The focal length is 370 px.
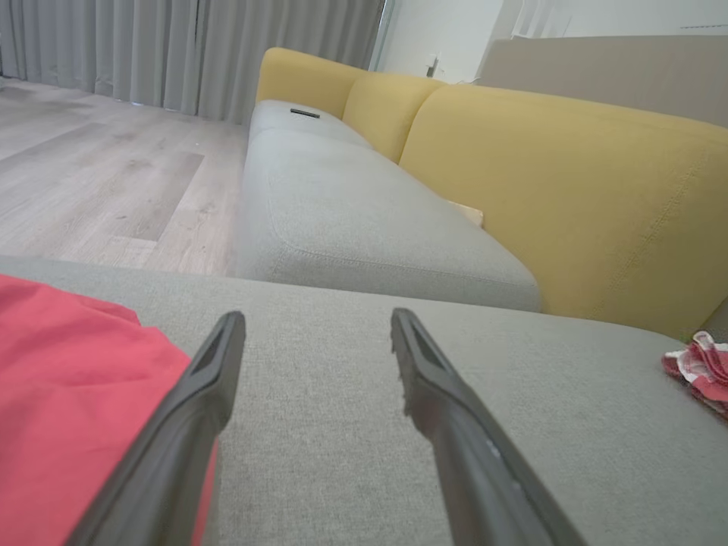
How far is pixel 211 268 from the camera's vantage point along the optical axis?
3.446 ft

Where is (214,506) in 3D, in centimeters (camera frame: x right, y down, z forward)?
(-7.0, 11.2, 16.3)

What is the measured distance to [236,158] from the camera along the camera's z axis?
2242 mm

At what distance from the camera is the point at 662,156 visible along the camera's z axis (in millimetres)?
664

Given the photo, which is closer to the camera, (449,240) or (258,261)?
(258,261)

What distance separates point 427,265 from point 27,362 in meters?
0.567

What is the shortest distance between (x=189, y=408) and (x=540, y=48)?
172.0 centimetres

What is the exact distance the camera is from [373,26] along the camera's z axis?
3243 mm

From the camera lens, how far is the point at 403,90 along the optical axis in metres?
1.709

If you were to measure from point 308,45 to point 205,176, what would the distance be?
205.0cm

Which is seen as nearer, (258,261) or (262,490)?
(262,490)

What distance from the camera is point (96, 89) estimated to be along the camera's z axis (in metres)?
2.888

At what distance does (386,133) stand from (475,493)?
1.841m

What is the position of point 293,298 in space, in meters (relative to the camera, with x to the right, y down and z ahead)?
(-0.071, 0.026, 0.372)

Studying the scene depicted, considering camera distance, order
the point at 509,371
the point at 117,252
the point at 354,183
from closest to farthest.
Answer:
the point at 509,371, the point at 354,183, the point at 117,252

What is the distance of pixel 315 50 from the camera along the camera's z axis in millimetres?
3218

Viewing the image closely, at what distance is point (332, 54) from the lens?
3.268 meters

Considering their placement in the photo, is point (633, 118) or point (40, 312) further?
point (633, 118)

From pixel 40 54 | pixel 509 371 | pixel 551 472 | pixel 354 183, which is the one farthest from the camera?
pixel 40 54

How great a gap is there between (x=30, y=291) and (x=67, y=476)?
128 millimetres

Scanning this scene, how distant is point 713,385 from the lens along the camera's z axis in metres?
0.405

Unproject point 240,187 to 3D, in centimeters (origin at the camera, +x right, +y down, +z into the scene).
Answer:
(-60.3, -41.8, 176.6)

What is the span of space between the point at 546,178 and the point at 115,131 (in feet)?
7.585
